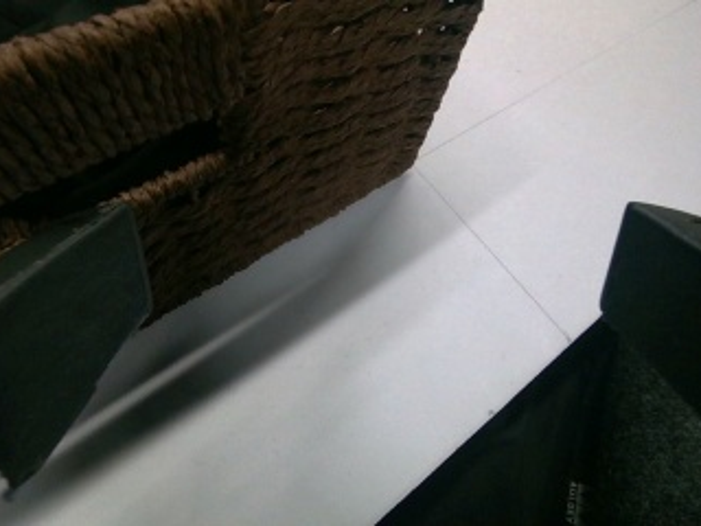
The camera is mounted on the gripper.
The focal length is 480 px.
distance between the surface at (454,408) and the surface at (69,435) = 13 cm
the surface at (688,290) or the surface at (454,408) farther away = the surface at (454,408)
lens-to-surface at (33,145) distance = 8 cm
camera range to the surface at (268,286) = 19 cm
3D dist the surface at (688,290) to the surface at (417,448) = 12 cm
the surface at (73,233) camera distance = 7 cm
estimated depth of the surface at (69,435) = 15 cm
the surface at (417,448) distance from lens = 17 cm
